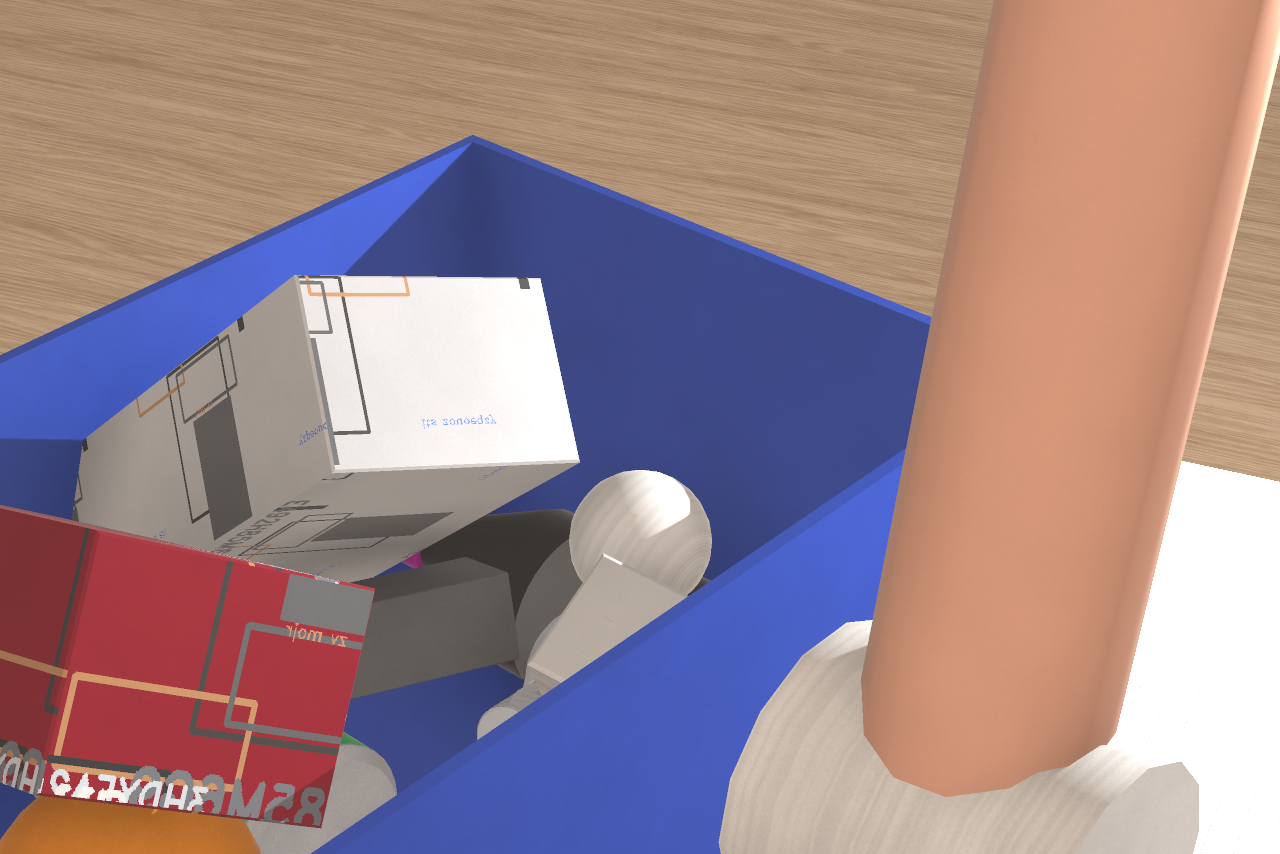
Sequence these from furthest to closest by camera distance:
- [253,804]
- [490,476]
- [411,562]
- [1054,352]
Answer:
[411,562]
[490,476]
[253,804]
[1054,352]

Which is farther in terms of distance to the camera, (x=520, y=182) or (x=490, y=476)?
(x=520, y=182)

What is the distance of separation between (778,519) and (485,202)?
0.166m

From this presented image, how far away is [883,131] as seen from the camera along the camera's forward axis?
2.801 m

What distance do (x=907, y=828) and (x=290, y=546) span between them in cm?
27.0

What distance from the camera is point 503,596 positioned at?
821 millimetres

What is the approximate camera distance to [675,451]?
3.099 ft

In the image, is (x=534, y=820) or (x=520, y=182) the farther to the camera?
(x=520, y=182)

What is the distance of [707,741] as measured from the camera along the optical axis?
0.730m

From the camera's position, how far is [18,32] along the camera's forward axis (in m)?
3.057

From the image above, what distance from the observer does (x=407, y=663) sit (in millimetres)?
809

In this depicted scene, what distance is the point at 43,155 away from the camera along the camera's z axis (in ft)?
9.083

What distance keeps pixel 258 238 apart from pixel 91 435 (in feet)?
0.307

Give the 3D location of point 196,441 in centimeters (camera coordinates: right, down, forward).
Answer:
(-13.8, 0.5, 78.8)

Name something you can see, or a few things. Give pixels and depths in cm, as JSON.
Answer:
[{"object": "box", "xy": [340, 425], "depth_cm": 72.8}]

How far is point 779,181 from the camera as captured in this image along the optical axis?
2.699 metres

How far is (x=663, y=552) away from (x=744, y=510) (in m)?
0.137

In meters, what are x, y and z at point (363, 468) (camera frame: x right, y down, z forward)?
(-0.080, 0.012, 0.728)
